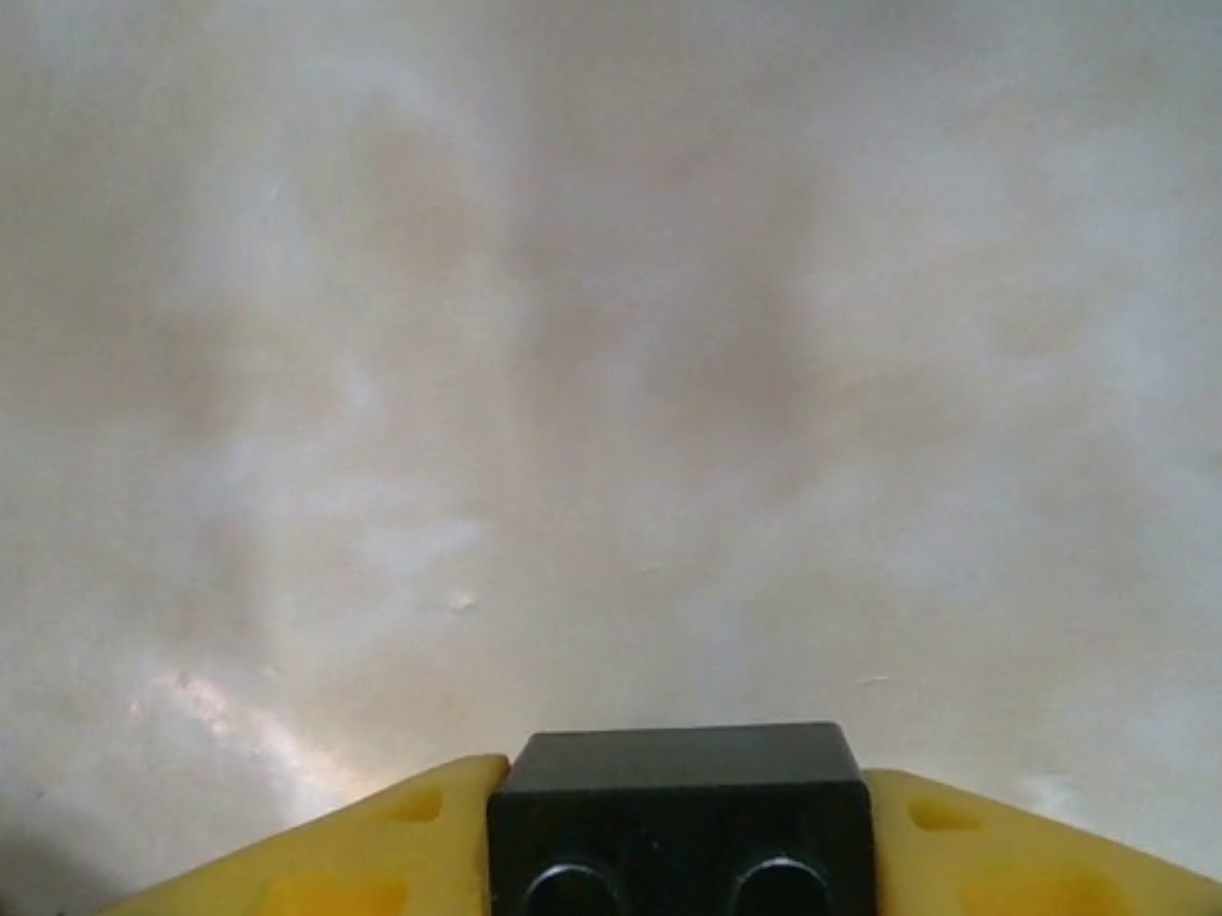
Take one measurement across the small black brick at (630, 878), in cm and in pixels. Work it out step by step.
True span ≈ 3.0 cm
Edges: (490, 878), (877, 878)
Span in the image = 877 − 490 = 387 px
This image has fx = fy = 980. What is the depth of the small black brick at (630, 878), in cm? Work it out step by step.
Depth = focal length × true span ÷ span in the image = 980 × 3.0 ÷ 387 = 7.6 cm
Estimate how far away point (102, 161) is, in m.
0.13
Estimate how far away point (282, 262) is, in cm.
12.2
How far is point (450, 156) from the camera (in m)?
0.12
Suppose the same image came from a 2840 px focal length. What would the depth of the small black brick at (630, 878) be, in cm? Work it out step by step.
Depth = focal length × true span ÷ span in the image = 2840 × 3.0 ÷ 387 = 22.0 cm
